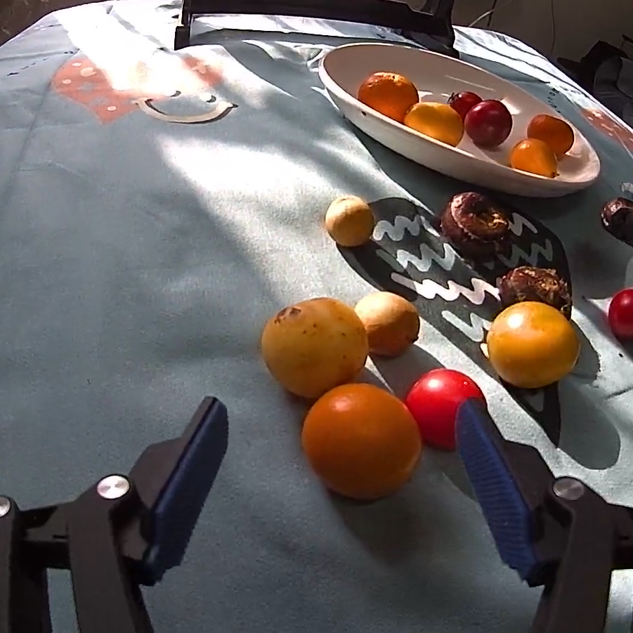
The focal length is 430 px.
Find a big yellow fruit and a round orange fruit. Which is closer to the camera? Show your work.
Big yellow fruit: pixel (315, 344), depth ≈ 14.4 cm
Round orange fruit: pixel (362, 442), depth ≈ 12.2 cm
Compare the depths: 12.2 < 14.4
Closer: round orange fruit
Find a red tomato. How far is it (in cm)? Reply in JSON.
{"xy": [631, 306], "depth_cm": 21.0}
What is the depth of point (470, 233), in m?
0.23
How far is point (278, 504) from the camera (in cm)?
13.2
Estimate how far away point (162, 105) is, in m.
0.29
